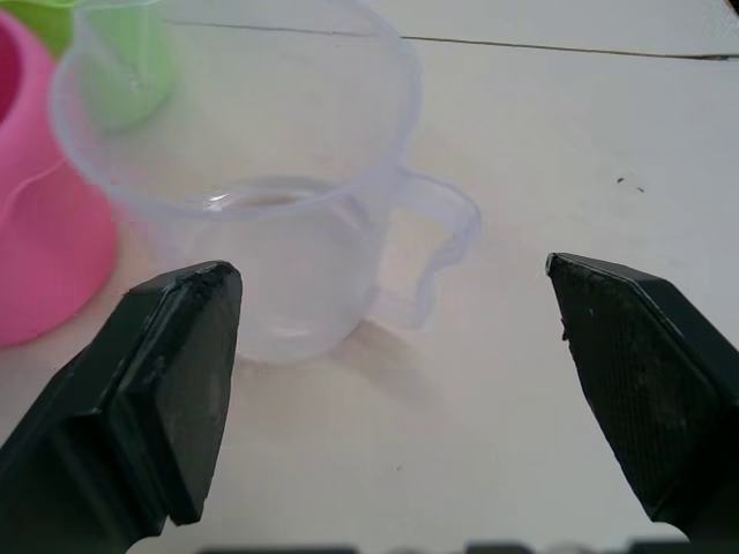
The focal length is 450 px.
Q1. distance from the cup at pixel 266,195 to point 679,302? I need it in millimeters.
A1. Looks like 157 mm.

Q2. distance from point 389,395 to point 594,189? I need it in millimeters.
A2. Looks like 143 mm.

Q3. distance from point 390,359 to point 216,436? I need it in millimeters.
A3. Looks like 102 mm.

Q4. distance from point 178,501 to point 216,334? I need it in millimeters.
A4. Looks like 26 mm.

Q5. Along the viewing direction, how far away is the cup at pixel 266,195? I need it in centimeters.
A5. 19.1 cm, roughly.

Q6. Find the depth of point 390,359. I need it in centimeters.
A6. The depth is 17.1 cm.

